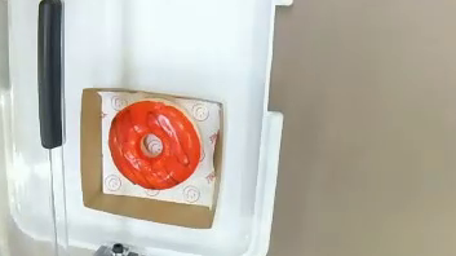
If you counted objects on each side of the photo's vertical midline, which side's count, right or left, would include the donut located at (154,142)?
Answer: left
If a hand at the photo's centre reaches for the donut, does it go right or left?
Answer: left
